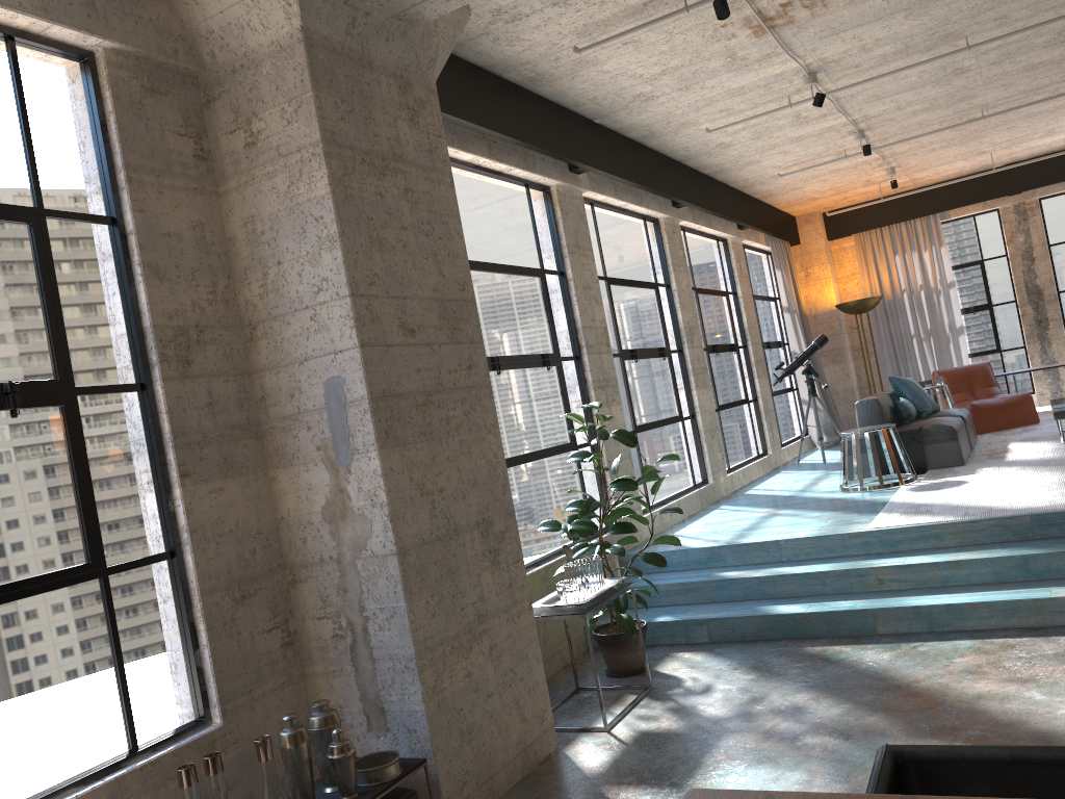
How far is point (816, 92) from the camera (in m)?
6.825
